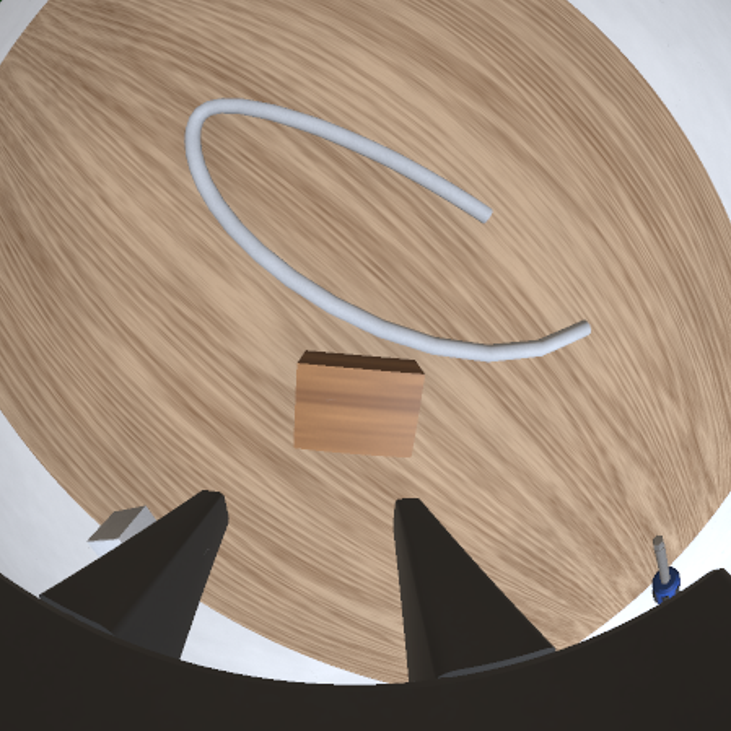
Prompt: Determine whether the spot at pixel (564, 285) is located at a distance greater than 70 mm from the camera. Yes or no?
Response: Yes.

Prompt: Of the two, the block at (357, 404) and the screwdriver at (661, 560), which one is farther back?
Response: The screwdriver.

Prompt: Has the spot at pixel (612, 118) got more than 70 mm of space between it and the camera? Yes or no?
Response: Yes.

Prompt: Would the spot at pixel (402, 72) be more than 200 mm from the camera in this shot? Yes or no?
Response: No.

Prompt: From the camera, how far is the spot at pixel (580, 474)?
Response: About 141 mm.

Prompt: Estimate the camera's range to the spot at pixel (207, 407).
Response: About 126 mm.

